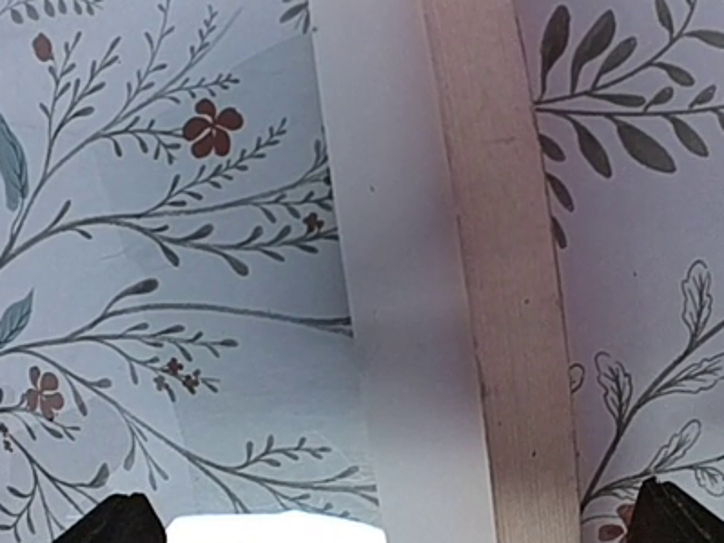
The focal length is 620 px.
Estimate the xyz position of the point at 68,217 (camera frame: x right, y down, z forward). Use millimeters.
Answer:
(-77, -13, 149)

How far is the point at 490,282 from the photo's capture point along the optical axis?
11.2cm

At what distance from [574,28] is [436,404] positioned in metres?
0.080

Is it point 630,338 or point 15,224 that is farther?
point 15,224

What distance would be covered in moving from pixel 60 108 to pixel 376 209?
9.2cm

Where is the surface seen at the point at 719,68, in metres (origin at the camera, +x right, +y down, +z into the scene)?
(0.071, -0.039, 0.103)

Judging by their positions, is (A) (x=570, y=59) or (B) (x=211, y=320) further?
(B) (x=211, y=320)

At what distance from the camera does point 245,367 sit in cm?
13.7

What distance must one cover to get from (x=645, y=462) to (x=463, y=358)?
0.045 meters

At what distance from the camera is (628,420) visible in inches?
4.51

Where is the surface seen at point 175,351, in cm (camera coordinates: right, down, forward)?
(-4.4, 1.9, 14.3)

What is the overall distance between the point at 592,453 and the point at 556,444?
12 mm

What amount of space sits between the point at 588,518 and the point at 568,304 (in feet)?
0.153

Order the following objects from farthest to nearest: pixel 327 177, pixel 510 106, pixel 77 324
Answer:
1. pixel 77 324
2. pixel 327 177
3. pixel 510 106

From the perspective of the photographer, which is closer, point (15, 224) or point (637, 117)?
point (637, 117)

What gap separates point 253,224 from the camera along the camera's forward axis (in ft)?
0.439

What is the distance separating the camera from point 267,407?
13.7 cm

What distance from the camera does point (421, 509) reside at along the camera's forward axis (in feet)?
0.411

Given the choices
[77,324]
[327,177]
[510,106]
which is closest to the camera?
[510,106]

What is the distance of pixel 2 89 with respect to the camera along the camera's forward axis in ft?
0.507

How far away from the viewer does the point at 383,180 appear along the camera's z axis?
4.78 inches

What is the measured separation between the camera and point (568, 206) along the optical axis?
0.377 ft

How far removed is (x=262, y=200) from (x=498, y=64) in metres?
0.058
